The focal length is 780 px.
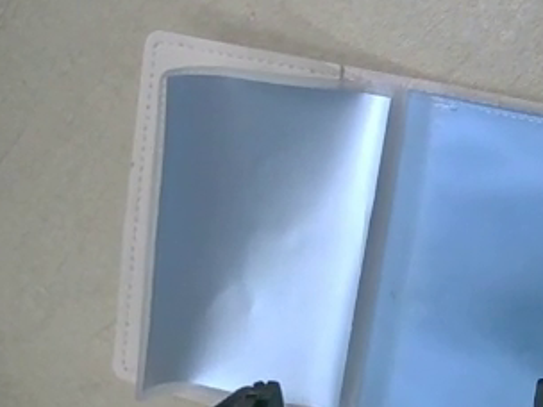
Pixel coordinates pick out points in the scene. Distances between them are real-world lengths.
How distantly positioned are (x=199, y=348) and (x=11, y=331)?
0.357ft

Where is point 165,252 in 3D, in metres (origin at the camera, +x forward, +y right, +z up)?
(0.203, -0.026, -0.012)

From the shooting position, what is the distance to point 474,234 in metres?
0.19

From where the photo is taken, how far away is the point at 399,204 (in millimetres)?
199

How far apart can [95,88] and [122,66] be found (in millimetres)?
13

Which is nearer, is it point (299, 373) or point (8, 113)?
point (299, 373)

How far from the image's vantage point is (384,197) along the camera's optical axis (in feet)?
0.66

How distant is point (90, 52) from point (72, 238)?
0.06m

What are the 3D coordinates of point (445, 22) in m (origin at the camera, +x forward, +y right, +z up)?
(0.195, 0.044, 0.046)

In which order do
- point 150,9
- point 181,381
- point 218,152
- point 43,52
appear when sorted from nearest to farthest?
point 218,152 < point 181,381 < point 150,9 < point 43,52

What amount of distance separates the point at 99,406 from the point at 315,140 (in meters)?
0.13

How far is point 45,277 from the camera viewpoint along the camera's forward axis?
286 mm

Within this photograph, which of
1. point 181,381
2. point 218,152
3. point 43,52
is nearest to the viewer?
point 218,152

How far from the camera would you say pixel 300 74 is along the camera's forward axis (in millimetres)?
208

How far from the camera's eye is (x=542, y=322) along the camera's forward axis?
17.8 centimetres

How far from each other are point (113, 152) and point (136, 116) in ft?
0.05

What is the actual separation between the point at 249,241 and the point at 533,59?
0.286 feet

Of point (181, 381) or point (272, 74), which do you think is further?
point (181, 381)

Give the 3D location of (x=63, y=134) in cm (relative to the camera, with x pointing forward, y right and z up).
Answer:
(27.5, -6.7, 2.3)

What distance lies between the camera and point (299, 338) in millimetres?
216

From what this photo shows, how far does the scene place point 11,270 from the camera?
0.972 ft

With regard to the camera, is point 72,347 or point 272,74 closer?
point 272,74

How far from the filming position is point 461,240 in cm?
18.9
